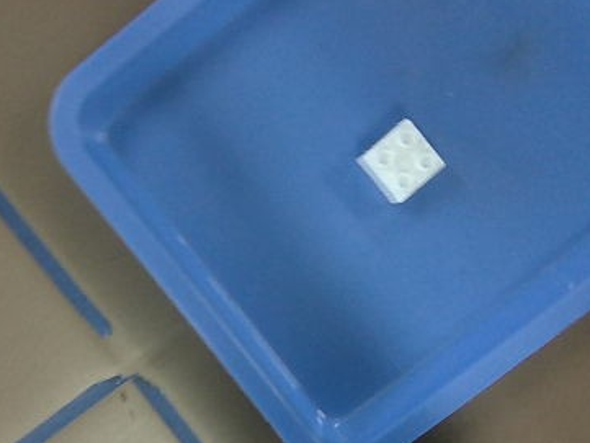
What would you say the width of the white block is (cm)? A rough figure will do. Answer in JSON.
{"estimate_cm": 3}

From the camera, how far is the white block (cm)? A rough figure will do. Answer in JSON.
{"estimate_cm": 41}

